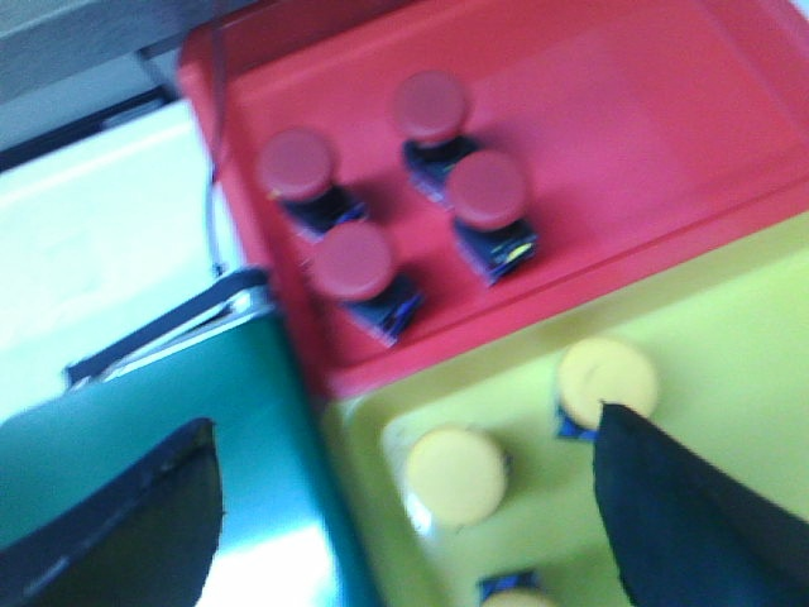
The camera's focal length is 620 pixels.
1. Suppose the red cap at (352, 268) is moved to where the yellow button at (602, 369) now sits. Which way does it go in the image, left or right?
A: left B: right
B: right
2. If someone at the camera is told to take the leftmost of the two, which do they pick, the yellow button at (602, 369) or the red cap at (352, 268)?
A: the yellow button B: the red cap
B: the red cap
